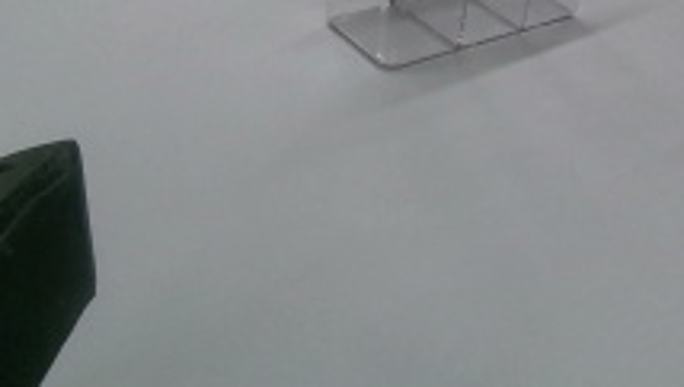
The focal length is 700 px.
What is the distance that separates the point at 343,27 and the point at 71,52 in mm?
130

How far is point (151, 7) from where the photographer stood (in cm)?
35.6

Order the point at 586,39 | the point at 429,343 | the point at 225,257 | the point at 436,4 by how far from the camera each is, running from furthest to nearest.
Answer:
the point at 586,39 → the point at 436,4 → the point at 225,257 → the point at 429,343

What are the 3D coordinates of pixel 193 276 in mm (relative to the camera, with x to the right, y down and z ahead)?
(-47, 26, 222)

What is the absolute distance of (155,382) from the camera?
0.194m

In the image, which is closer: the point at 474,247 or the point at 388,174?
the point at 474,247

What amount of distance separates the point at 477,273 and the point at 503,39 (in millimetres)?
160

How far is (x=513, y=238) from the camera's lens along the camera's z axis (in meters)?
0.240

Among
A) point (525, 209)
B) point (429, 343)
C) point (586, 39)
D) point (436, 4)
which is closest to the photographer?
point (429, 343)

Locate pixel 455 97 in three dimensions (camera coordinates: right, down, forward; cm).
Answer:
(5.0, -4.3, 30.4)

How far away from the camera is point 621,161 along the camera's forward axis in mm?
273

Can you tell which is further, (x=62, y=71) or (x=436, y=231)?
(x=62, y=71)

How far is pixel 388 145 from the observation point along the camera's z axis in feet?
0.906

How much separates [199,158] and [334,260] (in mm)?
73

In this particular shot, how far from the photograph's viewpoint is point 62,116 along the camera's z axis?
284mm

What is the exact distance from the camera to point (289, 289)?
0.220 meters

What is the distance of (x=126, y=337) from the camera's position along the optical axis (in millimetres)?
205

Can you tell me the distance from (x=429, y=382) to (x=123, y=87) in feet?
0.613

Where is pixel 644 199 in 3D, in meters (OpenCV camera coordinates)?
(0.111, 0.002, 0.256)

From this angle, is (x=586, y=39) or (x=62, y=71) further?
(x=586, y=39)

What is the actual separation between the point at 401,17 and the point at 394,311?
143mm

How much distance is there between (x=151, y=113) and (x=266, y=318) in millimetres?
118

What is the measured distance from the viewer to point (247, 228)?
0.784ft
